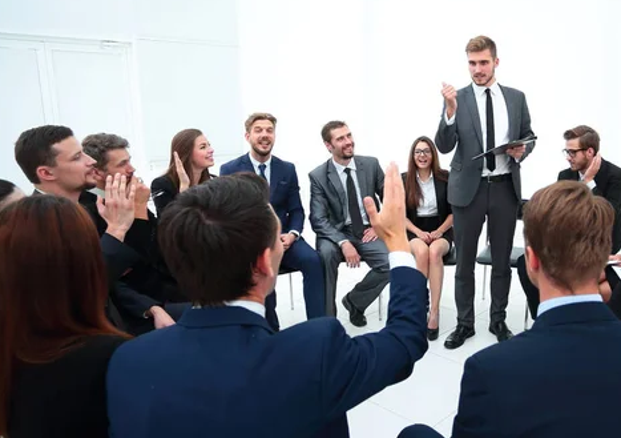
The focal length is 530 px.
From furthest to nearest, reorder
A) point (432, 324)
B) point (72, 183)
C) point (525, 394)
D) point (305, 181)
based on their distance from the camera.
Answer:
point (305, 181) → point (432, 324) → point (72, 183) → point (525, 394)

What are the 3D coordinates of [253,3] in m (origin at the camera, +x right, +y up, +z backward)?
(-0.64, 2.42, -6.04)

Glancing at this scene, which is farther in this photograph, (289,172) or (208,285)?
(289,172)

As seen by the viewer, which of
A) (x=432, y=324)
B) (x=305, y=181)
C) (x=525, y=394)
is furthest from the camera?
(x=305, y=181)

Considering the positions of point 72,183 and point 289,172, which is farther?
point 289,172

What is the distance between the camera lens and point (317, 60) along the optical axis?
19.3ft

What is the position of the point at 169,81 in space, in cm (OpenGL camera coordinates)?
(-147, 143, -563)

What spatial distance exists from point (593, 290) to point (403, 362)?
1.42 feet

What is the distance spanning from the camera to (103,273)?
122 centimetres

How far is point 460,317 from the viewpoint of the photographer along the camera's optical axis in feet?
10.5

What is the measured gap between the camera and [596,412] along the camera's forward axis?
897 millimetres

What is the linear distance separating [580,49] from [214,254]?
4282 mm

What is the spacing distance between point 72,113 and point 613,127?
15.7ft

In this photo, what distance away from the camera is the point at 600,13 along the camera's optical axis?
13.4 ft

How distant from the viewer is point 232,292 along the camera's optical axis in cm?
103

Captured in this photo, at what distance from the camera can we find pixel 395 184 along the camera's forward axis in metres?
1.28

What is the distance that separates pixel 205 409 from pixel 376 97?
18.0 ft

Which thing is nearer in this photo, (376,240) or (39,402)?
(39,402)

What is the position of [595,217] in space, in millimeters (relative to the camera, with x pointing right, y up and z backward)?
(616, 3, -1108)

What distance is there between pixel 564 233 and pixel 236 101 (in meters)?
5.42

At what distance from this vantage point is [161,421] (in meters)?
0.90

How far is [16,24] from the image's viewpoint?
190 inches

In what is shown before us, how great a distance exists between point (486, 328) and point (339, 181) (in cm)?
140
